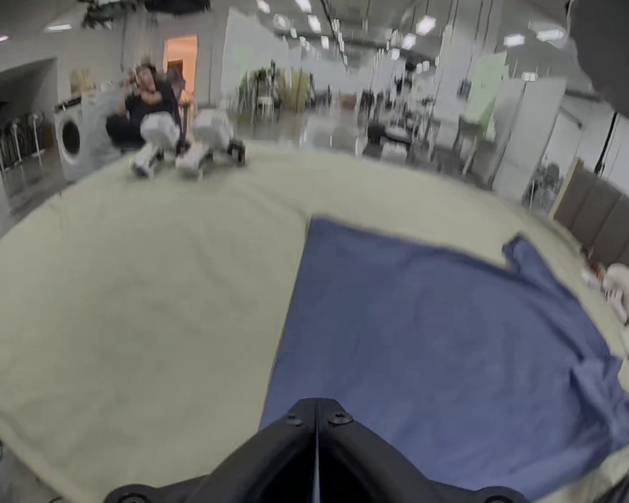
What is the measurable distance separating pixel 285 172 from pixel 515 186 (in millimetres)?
3056

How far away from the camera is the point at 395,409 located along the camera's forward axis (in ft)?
0.626

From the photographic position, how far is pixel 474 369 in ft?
0.763

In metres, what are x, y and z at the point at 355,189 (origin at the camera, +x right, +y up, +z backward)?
(0.098, 0.152, -0.621)

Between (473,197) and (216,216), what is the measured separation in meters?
0.849

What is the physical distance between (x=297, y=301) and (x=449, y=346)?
0.184 metres

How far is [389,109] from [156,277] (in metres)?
4.359

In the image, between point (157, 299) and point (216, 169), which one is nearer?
point (157, 299)

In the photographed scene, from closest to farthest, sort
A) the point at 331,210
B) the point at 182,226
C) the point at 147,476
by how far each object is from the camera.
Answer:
the point at 147,476
the point at 182,226
the point at 331,210

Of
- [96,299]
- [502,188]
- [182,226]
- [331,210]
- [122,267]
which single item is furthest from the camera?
[502,188]

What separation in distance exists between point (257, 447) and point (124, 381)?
193 mm

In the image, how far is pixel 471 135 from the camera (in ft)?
10.690

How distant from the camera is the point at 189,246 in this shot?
1.136 feet

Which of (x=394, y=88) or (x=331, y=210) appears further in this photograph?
(x=394, y=88)

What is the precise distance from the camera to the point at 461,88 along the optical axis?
14.176 ft

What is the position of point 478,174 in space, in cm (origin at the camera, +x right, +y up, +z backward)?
(255.2, 129.0, -349.2)

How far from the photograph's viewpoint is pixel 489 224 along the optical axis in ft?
2.047

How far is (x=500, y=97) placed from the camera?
2.847 meters

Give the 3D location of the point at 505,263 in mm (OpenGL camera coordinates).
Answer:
(399, -13, -449)

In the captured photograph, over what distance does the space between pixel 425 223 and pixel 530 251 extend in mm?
278

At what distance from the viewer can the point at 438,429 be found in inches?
6.90

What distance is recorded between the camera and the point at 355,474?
0.186 ft

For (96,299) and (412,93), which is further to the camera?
(412,93)
